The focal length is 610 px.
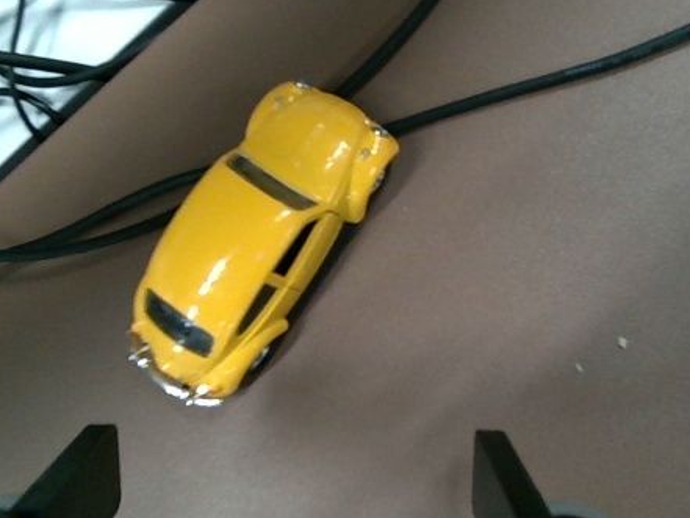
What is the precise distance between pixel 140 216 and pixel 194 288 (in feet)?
0.219

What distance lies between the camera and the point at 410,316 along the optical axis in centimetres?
20.1

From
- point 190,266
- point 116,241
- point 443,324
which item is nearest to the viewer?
point 190,266

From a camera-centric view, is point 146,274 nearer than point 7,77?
Yes

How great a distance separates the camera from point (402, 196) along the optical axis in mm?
208

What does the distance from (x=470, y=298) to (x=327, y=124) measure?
72 millimetres

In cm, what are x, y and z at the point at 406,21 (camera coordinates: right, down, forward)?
(2.2, -8.6, 21.4)

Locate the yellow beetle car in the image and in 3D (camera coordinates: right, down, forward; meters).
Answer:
[262,240], at (-0.024, -0.006, 0.173)

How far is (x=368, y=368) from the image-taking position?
0.660 ft

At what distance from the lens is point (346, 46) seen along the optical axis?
22.0 cm

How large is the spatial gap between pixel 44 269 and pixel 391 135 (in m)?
0.141

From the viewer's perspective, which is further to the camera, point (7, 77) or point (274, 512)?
point (7, 77)

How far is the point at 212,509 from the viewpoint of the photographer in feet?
0.668

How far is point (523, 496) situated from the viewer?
12.0 cm

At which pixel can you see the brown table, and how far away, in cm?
[651, 251], 19.0 cm

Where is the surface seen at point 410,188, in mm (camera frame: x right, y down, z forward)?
(23, -24, 208)

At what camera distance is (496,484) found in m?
0.128

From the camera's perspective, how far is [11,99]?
0.254 meters

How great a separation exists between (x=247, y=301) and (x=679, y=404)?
13.1 centimetres
